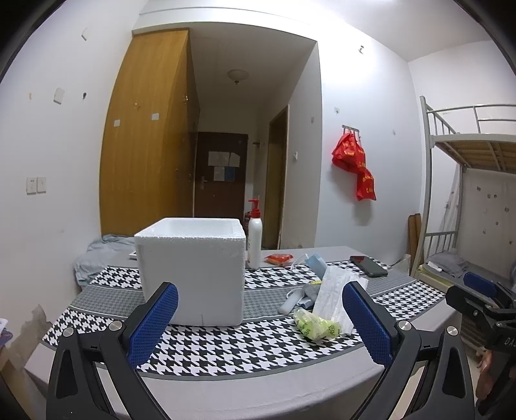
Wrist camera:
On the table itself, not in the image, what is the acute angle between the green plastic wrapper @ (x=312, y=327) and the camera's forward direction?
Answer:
45 deg
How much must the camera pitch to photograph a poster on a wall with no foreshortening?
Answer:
7 deg
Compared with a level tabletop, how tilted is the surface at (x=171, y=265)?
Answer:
89 deg
